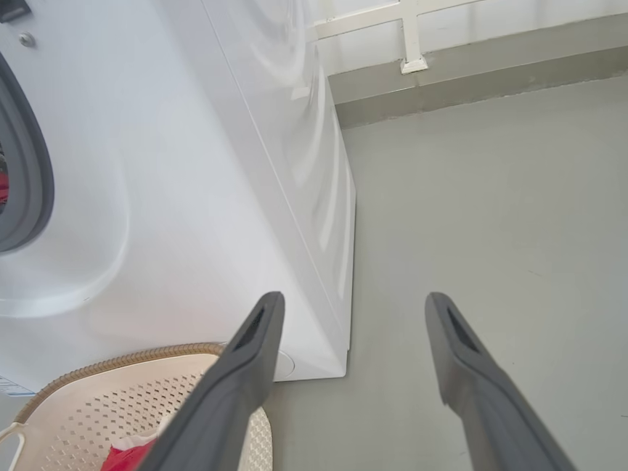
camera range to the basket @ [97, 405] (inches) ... 18.0
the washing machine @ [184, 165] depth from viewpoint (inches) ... 10.2
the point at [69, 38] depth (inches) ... 8.7
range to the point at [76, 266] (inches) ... 14.3
